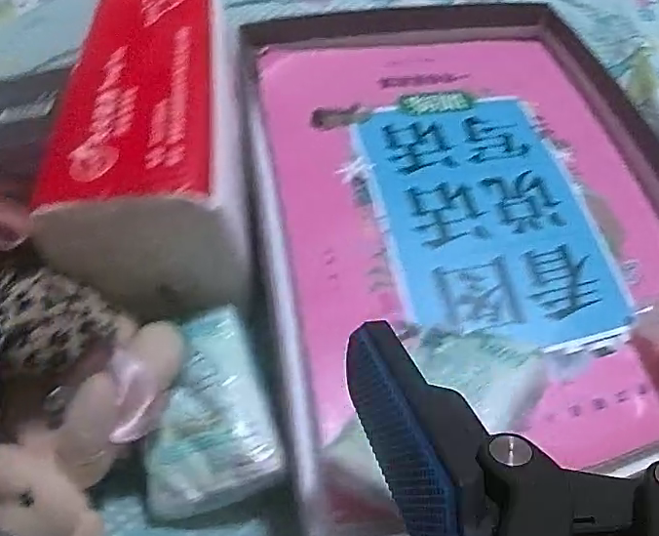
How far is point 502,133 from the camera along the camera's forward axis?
337 millimetres

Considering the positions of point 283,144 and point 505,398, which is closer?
point 505,398

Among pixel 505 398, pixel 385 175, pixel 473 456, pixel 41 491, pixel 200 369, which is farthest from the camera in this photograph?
pixel 385 175

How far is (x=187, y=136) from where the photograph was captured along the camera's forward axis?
0.707 ft

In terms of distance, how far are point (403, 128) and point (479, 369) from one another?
0.566 ft

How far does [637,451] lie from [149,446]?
0.650ft

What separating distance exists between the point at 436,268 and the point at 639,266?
0.11 meters

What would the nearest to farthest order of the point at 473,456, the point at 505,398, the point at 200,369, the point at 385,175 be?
1. the point at 473,456
2. the point at 505,398
3. the point at 200,369
4. the point at 385,175

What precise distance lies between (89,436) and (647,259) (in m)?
0.27

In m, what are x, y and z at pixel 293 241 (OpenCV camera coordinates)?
(-0.017, -0.012, 0.286)

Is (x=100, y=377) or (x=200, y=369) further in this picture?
(x=200, y=369)

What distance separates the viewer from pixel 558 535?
0.07 metres

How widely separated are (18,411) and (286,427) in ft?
0.31

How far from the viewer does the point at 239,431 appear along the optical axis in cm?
20.6

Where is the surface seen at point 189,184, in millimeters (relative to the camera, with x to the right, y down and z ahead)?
(-48, -29, 201)

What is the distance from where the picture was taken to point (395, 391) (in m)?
0.10

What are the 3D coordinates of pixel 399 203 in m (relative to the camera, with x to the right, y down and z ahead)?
(0.035, -0.031, 0.302)

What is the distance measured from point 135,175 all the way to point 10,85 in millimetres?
146

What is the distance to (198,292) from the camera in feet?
0.77

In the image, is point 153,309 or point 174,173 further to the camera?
point 153,309

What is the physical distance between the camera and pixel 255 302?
0.25 m

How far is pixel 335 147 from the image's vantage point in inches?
12.72

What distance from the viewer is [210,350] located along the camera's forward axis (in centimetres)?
22.4
